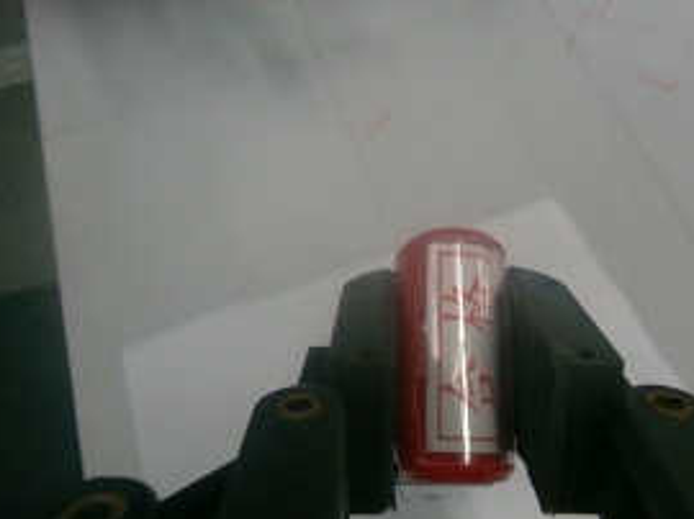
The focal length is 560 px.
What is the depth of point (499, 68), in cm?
20.8
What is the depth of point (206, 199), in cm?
19.0
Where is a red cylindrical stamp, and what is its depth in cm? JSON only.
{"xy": [456, 432], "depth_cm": 8.5}
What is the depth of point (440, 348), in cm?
8.9
